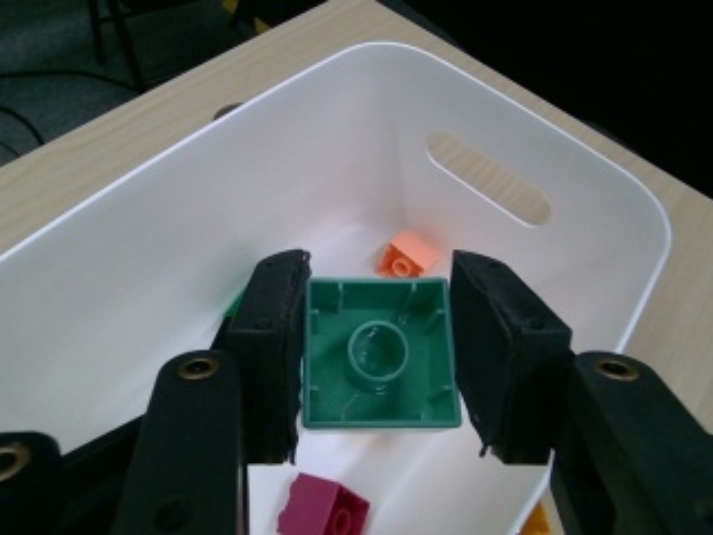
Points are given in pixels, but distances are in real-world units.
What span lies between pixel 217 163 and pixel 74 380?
4.76 inches

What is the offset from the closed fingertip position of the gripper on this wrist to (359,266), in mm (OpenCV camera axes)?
(-3, -8, 235)

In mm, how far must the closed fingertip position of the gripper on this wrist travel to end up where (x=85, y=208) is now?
129

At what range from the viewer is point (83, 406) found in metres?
0.232

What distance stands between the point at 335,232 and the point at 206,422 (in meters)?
0.299

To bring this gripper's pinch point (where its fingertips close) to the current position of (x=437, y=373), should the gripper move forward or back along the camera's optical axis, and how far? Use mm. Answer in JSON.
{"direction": "back", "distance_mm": 21}

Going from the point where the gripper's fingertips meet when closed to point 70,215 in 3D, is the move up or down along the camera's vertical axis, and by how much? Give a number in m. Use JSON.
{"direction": "up", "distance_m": 0.027}

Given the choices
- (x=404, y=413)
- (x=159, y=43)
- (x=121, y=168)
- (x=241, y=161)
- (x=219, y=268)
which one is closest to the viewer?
(x=404, y=413)

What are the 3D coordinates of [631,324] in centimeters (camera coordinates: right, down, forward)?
(10.2, 2.1, 18.3)

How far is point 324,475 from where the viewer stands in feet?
0.895

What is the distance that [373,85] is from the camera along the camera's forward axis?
0.903 ft

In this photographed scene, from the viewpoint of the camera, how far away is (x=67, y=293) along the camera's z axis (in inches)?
7.61

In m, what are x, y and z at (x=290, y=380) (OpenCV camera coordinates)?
(-0.011, 0.019, 0.080)

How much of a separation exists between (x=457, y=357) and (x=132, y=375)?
0.230 m

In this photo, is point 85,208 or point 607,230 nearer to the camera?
point 85,208

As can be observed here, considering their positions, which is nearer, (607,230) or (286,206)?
(607,230)

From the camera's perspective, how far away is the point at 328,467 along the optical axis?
0.906 ft

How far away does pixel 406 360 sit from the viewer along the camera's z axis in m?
0.090

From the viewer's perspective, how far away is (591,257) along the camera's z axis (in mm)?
259

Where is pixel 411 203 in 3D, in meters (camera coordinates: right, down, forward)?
(0.037, -0.044, 0.337)

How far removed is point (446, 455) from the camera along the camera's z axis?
0.281 metres

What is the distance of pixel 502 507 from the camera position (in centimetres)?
15.9

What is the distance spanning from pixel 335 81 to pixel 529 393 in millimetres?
219

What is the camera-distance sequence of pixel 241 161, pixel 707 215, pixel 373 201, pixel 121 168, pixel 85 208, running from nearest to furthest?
pixel 85 208
pixel 241 161
pixel 373 201
pixel 121 168
pixel 707 215

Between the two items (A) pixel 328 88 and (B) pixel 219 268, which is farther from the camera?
(B) pixel 219 268

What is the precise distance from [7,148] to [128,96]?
32.6 centimetres

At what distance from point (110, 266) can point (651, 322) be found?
368 mm
